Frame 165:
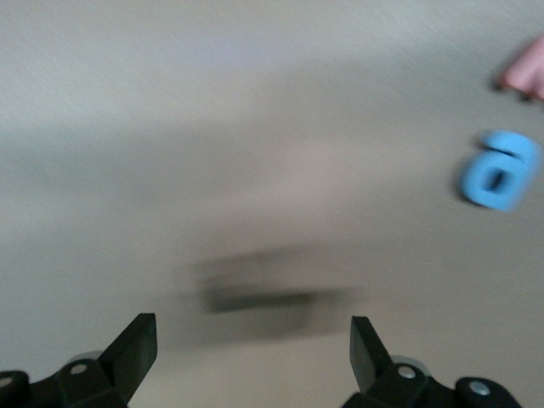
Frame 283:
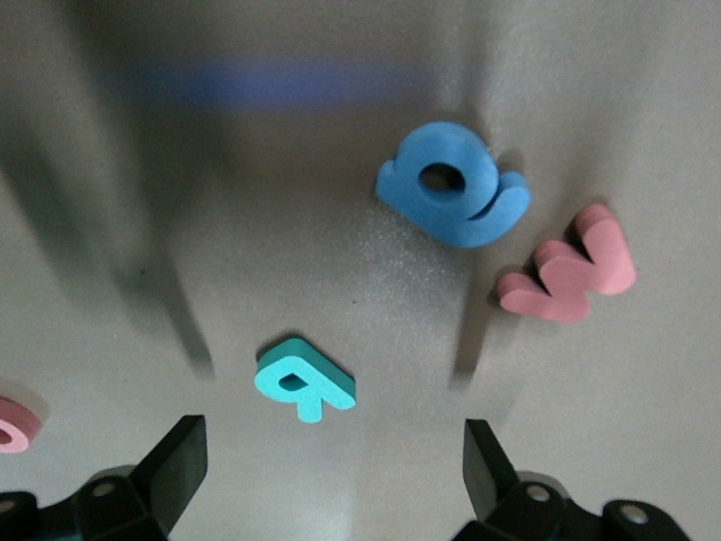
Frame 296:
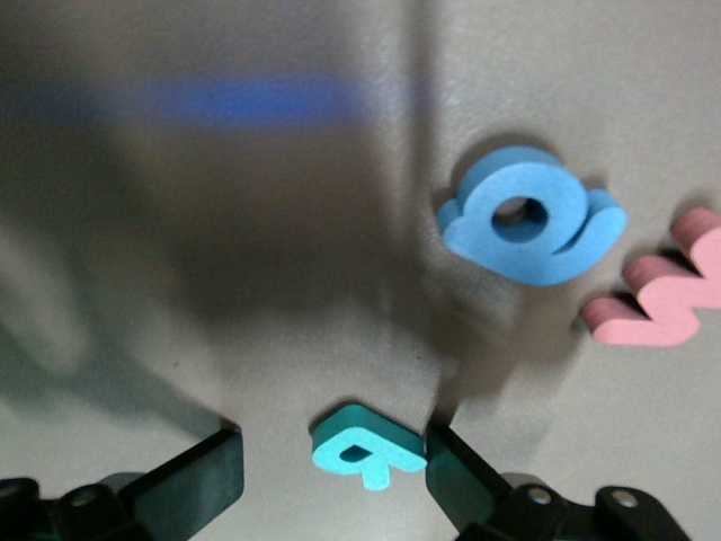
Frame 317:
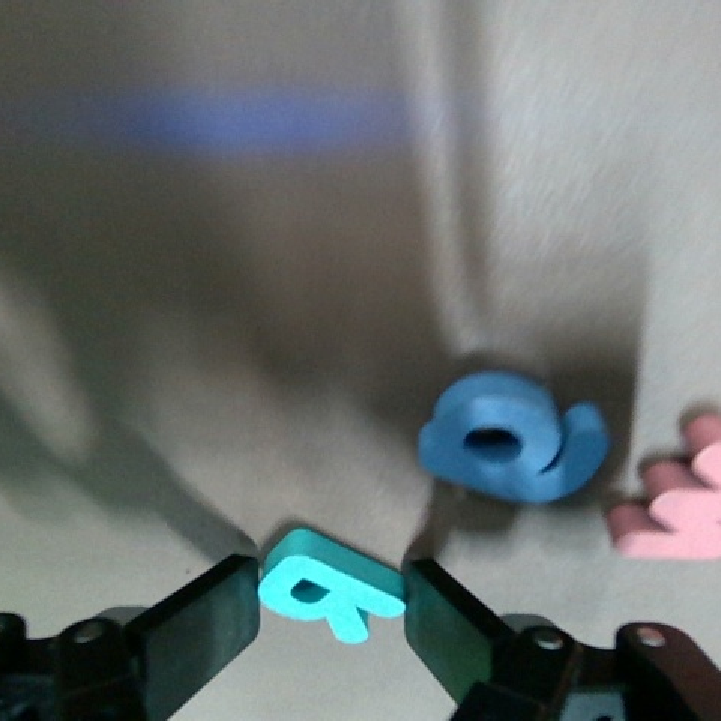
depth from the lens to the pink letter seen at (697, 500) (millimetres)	114
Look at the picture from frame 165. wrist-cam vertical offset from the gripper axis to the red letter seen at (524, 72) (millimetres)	120 up
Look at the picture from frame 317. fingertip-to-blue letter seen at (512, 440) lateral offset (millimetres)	38 to the right
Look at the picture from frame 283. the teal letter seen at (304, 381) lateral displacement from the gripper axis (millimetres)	10 to the left
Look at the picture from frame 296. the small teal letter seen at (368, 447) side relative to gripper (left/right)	right
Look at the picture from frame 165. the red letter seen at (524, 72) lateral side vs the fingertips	right
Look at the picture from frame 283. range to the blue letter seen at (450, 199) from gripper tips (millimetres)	106
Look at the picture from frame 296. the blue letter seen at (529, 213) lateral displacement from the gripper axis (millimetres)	44 to the right
